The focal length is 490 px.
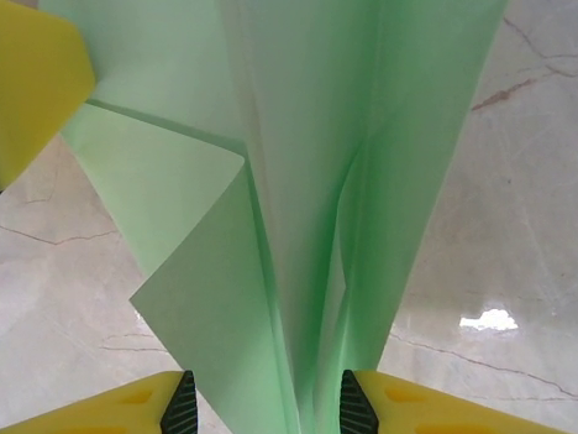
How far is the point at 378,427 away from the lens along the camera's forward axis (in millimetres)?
68

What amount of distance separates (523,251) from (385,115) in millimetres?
41

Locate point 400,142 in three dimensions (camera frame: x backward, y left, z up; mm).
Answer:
(-105, -24, 16)

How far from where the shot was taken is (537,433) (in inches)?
2.66

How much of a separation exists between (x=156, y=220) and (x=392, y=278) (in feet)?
0.19

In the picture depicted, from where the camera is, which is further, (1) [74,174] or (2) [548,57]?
(1) [74,174]

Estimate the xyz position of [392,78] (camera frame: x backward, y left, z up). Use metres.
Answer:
(-0.103, -0.022, 0.029)

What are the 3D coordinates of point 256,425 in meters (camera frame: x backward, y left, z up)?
(-0.123, 0.008, -0.053)

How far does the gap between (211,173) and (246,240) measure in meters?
0.02

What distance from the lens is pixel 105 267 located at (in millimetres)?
126

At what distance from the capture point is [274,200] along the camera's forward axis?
0.11 meters

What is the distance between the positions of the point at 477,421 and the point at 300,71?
2.83 inches

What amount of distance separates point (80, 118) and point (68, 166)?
0.046ft

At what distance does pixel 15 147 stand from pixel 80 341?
0.07 m

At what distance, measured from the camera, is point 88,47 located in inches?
4.21

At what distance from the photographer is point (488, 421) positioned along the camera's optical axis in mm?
71

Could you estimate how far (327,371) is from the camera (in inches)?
4.70

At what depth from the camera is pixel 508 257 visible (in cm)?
10.7

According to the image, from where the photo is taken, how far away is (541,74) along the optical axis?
96 mm
